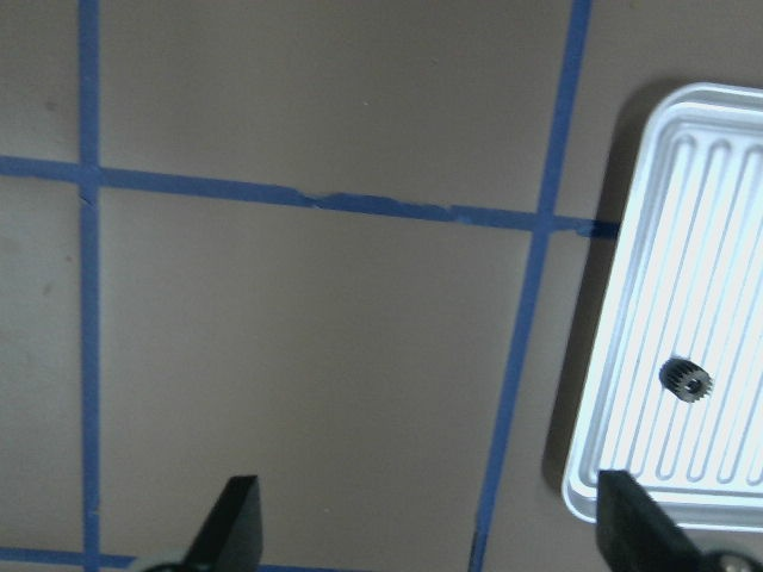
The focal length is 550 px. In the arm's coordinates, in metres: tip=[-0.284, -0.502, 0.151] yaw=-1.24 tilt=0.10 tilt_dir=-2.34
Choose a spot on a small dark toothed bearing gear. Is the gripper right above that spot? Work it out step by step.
Small dark toothed bearing gear: pixel (682, 375)
Where the gripper would land: (392, 332)
Error right in the image ~ 0.166 m
Error up in the image ~ -0.030 m
Image right, in the arm's axes = (cos(yaw), sin(yaw)) = (cos(-1.24), sin(-1.24)) = (0.325, -0.946)
Image up, in the arm's axes = (-sin(yaw), cos(yaw)) = (0.946, 0.325)
Move = error right * image right + error up * image up = 0.166 * (0.325, -0.946) + (-0.030) * (0.946, 0.325) = (0.026, -0.167) m
New position = tip + move = (-0.284, -0.502) + (0.026, -0.167) = (-0.258, -0.669) m
Distance to move = sqrt(0.026**2 + (-0.167)**2) = 0.169 m
Lined up (within 0.02 m)? 0.169 >= 0.02, so no
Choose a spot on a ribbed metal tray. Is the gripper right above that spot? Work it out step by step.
Ribbed metal tray: pixel (684, 291)
Where the gripper would land: (392, 332)
Error right in the image ~ 0.167 m
Error up in the image ~ 0.019 m
Image right, in the arm's axes = (cos(yaw), sin(yaw)) = (cos(-1.24), sin(-1.24)) = (0.325, -0.946)
Image up, in the arm's axes = (-sin(yaw), cos(yaw)) = (0.946, 0.325)
Move = error right * image right + error up * image up = 0.167 * (0.325, -0.946) + 0.019 * (0.946, 0.325) = (0.072, -0.152) m
New position = tip + move = (-0.284, -0.502) + (0.072, -0.152) = (-0.212, -0.654) m
Distance to move = sqrt(0.072**2 + (-0.152)**2) = 0.168 m
Lined up (within 0.02 m)? 0.168 >= 0.02, so no
